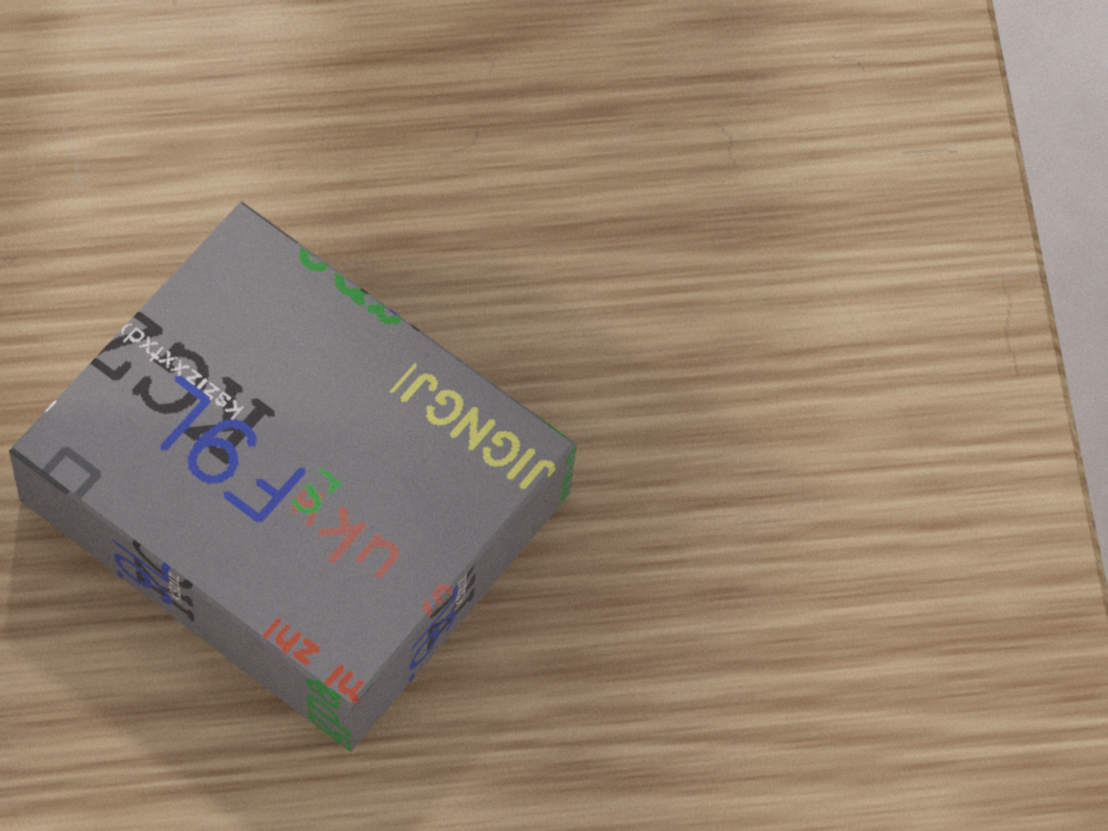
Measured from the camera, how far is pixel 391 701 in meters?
0.732

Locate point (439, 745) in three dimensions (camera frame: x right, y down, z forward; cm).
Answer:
(-2.3, 6.7, 73.2)

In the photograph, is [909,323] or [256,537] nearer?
[256,537]

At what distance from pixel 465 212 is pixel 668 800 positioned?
0.139 m

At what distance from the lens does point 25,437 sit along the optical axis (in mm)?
726

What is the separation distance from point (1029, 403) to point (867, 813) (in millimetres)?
99

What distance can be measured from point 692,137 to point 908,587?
11.3 cm

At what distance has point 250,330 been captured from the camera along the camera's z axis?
738mm

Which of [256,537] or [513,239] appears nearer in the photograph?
[256,537]

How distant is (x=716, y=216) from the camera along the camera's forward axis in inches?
30.90

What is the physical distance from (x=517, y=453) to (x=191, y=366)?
2.70 inches

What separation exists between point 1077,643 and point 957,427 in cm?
5.3

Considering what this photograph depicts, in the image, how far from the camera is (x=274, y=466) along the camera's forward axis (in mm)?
726

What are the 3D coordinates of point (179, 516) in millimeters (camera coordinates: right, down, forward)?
(-74, 20, 720)

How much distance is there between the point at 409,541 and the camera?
72.1 centimetres

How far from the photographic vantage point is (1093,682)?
2.444ft

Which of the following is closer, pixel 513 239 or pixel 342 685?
pixel 342 685

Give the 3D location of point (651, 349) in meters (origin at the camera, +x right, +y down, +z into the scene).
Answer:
(0.021, -0.014, 0.771)

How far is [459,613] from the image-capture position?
28.97 inches

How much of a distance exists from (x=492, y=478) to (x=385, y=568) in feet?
0.095

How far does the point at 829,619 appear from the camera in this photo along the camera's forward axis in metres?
0.748
